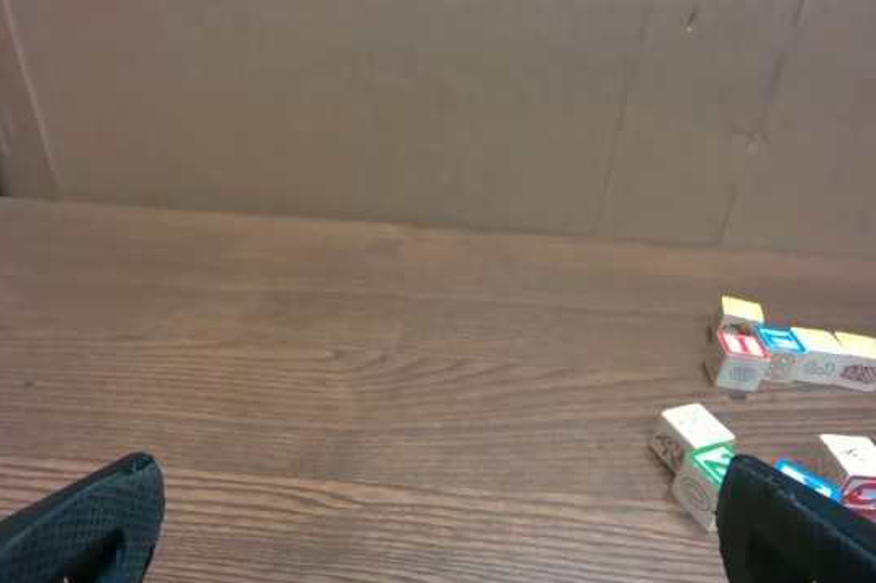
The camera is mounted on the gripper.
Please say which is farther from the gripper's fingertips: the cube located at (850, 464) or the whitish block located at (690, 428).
cube
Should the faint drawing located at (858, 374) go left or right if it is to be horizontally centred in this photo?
left
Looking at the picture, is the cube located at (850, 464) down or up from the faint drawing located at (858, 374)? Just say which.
down
